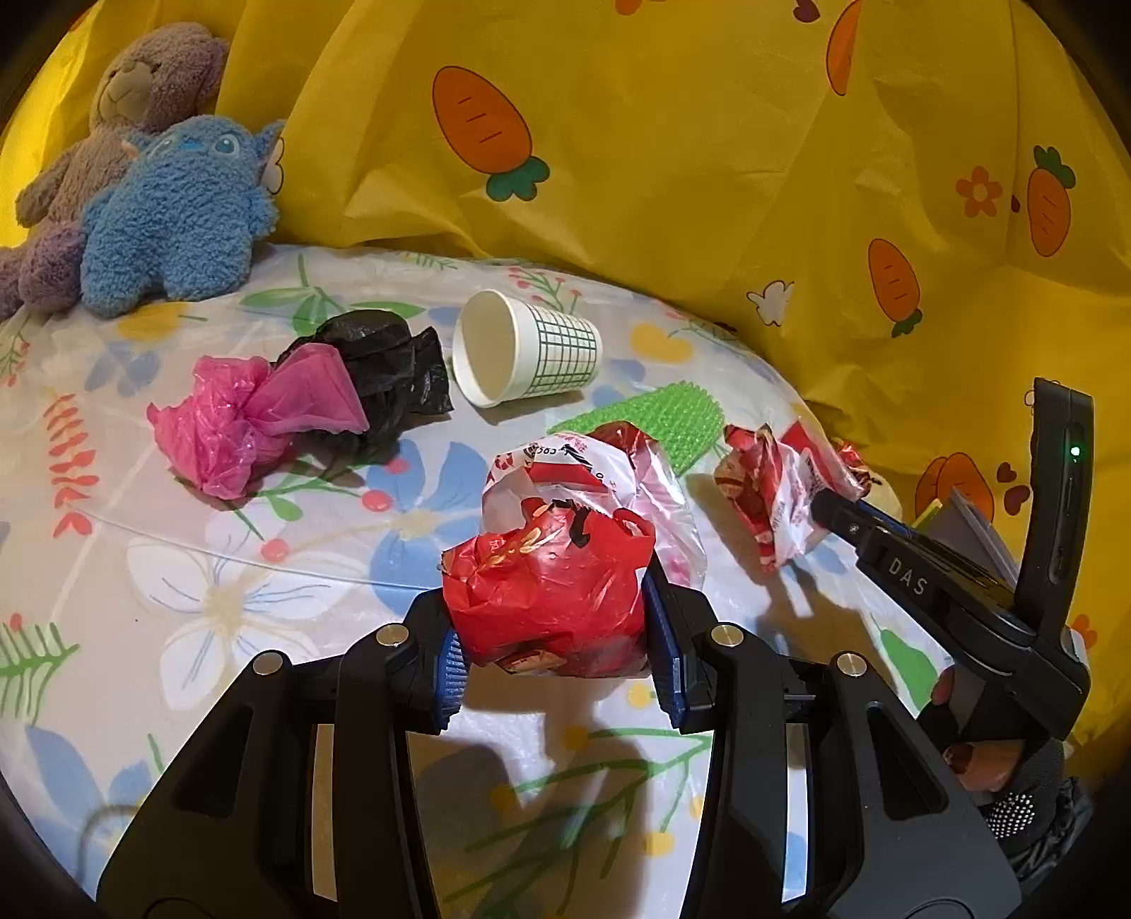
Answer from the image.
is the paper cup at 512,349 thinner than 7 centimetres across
Yes.
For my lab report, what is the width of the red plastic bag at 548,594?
Around 4.4 centimetres.
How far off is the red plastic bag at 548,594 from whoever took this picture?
Around 8.6 centimetres.
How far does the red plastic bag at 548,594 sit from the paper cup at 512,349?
Around 16.2 centimetres.
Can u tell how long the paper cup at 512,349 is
Around 9.2 centimetres.
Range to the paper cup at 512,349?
Around 22.4 centimetres.
